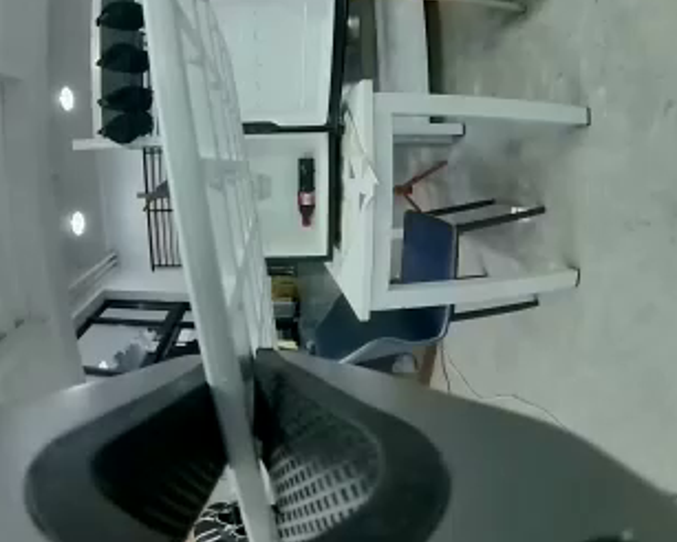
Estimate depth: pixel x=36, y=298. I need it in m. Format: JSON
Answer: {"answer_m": 2.01}
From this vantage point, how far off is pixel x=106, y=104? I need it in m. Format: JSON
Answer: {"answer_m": 1.20}
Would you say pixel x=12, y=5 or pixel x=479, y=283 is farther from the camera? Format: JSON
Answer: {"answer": "pixel x=12, y=5"}
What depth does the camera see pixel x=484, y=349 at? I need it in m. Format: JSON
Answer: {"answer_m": 1.68}
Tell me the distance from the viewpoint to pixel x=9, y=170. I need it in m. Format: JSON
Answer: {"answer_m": 1.62}
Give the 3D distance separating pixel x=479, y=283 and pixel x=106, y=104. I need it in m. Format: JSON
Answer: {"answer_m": 1.71}
